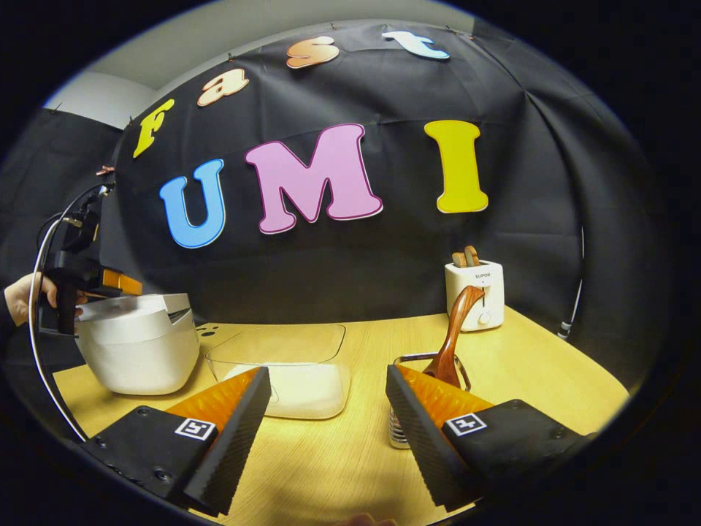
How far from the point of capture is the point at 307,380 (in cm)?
24.0

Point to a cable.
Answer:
[40, 367]

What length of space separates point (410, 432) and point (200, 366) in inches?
21.24

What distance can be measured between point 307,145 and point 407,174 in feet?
0.96

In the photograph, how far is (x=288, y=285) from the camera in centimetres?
71.1

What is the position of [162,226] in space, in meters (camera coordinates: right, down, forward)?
(-0.711, -0.168, 0.682)

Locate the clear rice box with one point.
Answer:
[288, 383]

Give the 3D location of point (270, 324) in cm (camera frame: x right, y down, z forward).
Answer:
(-27.7, 24.4, 76.7)

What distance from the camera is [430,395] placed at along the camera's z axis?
9.9cm

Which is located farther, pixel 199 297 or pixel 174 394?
pixel 199 297

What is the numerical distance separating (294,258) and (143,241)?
2.341 feet

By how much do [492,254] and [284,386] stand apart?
0.65 m

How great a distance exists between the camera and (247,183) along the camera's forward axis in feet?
2.04

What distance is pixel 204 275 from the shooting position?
725 millimetres

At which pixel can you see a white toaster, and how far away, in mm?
[488,277], 468 mm

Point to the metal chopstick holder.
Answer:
[398, 435]

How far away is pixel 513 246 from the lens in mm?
567

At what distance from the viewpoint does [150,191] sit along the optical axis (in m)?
0.65

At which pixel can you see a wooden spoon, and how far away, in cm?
[453, 329], 22.5 cm

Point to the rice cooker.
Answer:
(139, 351)

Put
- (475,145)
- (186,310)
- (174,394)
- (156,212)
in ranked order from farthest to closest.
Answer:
(156,212) > (475,145) > (186,310) > (174,394)

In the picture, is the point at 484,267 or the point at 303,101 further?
the point at 303,101

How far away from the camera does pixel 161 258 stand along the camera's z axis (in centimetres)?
71.9
